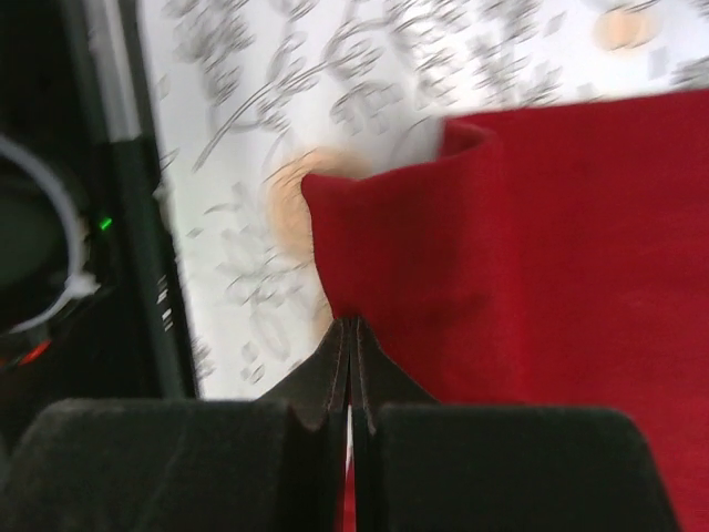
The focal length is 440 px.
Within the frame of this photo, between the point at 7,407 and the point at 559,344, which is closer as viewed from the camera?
the point at 559,344

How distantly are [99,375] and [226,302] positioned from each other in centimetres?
6.0

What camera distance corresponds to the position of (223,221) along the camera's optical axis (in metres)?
0.153

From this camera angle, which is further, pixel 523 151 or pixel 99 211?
pixel 99 211

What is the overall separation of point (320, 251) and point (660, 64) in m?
0.117

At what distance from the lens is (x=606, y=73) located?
0.129 metres

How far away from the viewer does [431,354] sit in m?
0.145

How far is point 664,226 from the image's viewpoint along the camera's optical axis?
5.21 inches

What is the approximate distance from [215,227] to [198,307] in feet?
0.100

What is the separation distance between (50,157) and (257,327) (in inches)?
3.70

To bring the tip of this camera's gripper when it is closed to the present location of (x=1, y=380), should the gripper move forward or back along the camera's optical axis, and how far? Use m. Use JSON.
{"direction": "forward", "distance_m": 0.023}

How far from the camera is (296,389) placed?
0.277ft

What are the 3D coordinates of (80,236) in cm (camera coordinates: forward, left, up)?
(14.7, 9.4, 1.2)

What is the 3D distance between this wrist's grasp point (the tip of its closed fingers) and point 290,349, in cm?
2.6

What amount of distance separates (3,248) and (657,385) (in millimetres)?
209

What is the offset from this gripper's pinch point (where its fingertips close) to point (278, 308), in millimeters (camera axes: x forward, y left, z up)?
(7, 26, 6)

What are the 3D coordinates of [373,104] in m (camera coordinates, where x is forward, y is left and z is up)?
(0.139, -0.006, 0.053)

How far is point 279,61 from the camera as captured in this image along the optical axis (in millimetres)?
140

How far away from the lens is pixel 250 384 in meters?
0.163

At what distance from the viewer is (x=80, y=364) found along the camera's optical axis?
16.7 centimetres

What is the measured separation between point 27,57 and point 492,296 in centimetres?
17.6

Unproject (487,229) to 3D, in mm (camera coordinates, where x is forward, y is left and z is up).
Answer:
(134, -41, 13)

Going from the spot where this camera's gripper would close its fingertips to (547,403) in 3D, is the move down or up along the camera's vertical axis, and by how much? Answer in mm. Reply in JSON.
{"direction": "down", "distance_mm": 27}

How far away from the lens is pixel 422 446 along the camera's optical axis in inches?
1.26

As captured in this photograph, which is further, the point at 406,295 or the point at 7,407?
the point at 7,407
